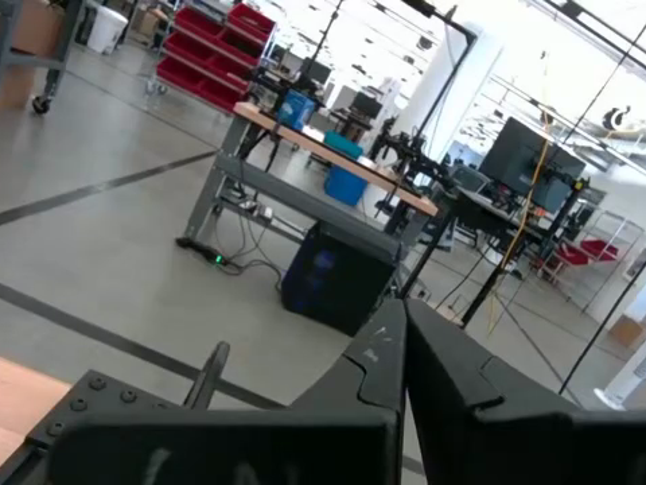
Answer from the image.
spatial distance the surface at column 104, row 42 to the surface at column 250, row 313 (feet) = 16.8
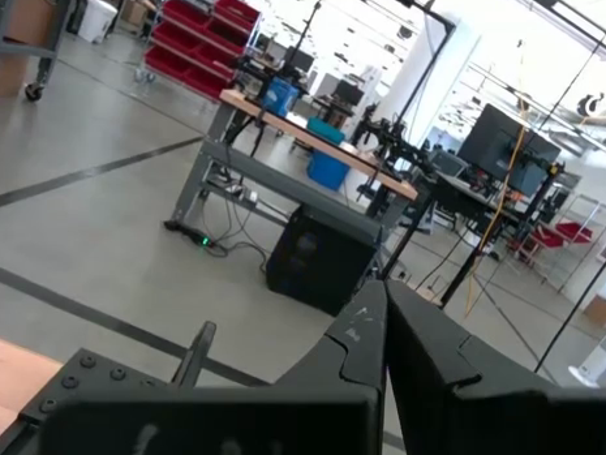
spatial distance the surface at column 349, row 264 to the surface at column 301, row 297 (feet) = 1.1
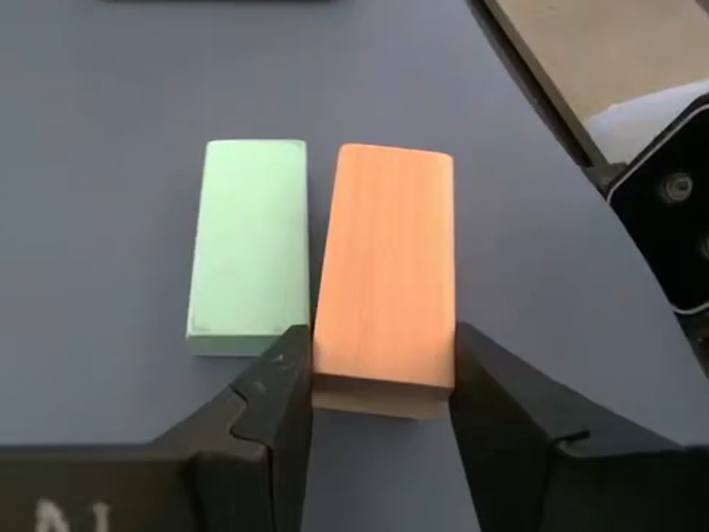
spatial distance the surface at column 309, row 509 to the surface at column 424, row 31 (feet) = 0.5
